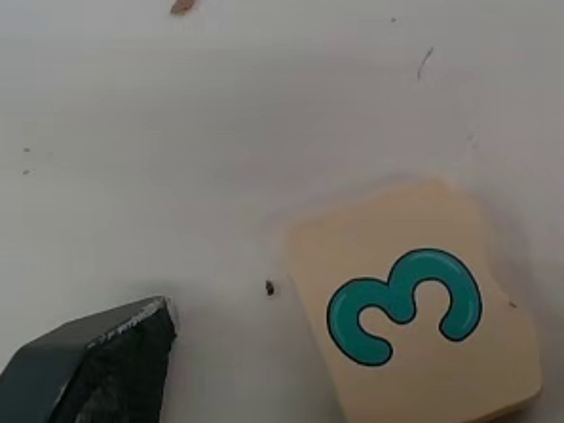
The point at [530, 173] appears at a camera distance of 113 mm.
Of the point at [458, 355] and the point at [95, 389], nearest the camera position is the point at [95, 389].
The point at [363, 285] has a depth from the camera of 104 mm.
